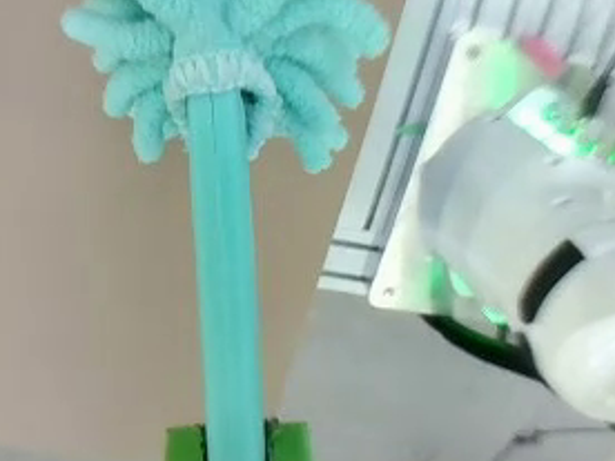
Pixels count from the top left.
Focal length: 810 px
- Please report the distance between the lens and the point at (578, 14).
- About 0.604 m.
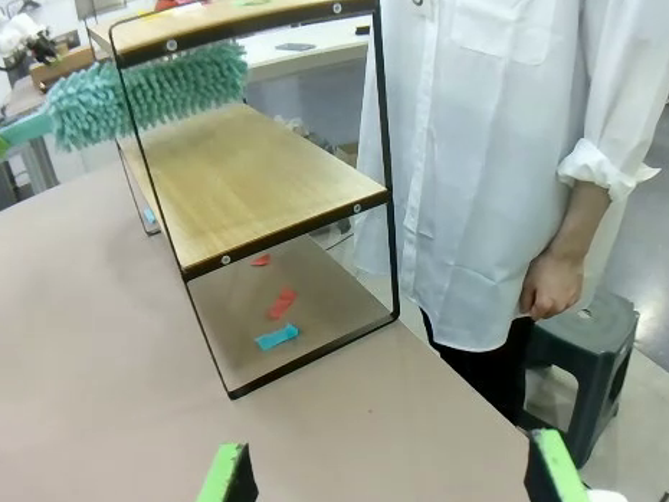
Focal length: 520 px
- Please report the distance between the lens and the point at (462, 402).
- About 0.462 m.
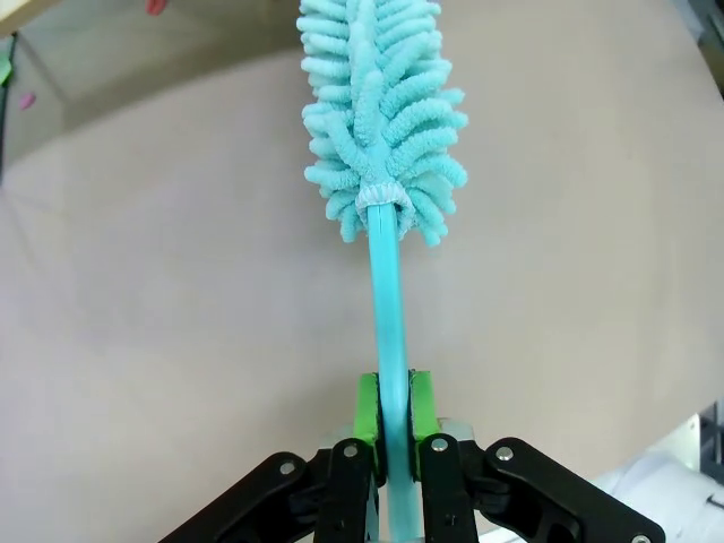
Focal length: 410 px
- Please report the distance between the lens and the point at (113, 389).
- About 0.265 m.
